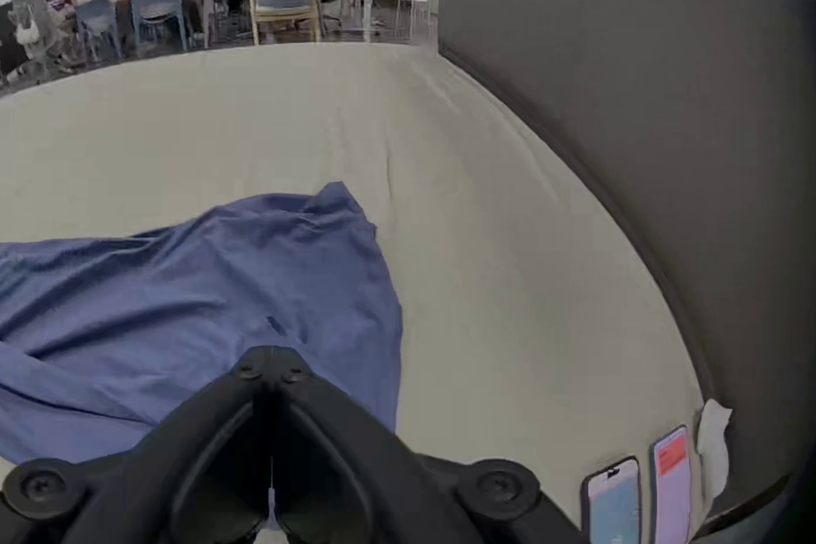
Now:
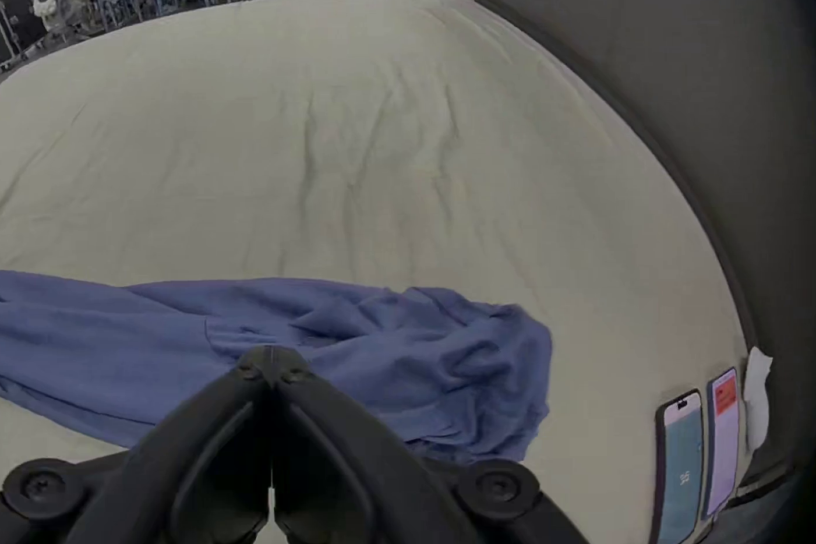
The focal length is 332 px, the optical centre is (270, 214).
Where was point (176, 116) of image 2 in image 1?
[132, 176]
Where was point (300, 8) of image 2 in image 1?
[267, 60]
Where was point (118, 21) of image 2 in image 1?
[98, 54]
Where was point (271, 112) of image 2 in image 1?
[218, 178]
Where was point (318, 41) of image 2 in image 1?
[275, 100]
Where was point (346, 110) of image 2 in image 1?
[289, 178]
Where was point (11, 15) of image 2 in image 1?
out of view
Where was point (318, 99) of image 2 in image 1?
[264, 165]
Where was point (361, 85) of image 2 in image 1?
[308, 150]
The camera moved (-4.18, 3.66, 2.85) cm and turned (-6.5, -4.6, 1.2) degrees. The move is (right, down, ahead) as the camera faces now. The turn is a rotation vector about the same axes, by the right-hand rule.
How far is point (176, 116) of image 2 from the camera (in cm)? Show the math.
Same point in image 1: (132, 176)
Lens distortion: too large to triangulate
Depth by eye ≈ 49.8 cm
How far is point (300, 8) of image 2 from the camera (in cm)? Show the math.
Same point in image 1: (267, 60)
Lens distortion: too large to triangulate
Depth by eye ≈ 84.6 cm
